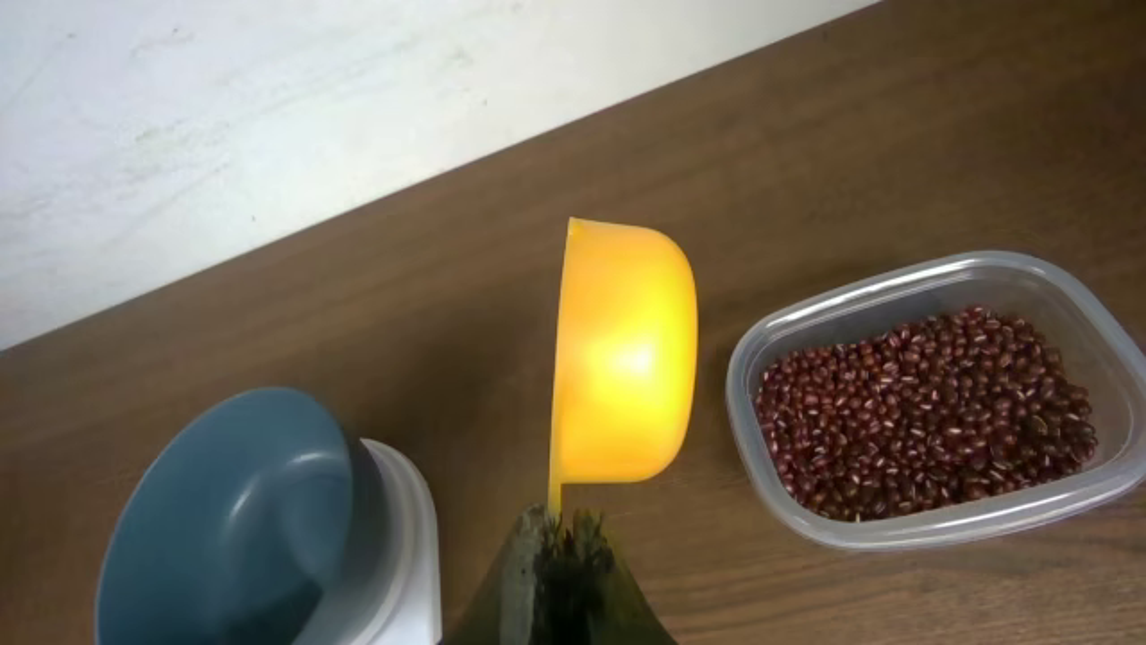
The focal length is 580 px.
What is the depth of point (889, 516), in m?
0.259
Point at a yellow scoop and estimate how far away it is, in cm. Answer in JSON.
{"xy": [627, 316], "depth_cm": 9.5}
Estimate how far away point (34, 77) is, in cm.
43.1
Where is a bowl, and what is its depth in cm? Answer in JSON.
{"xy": [1012, 283], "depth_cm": 26.9}
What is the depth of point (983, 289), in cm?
27.7
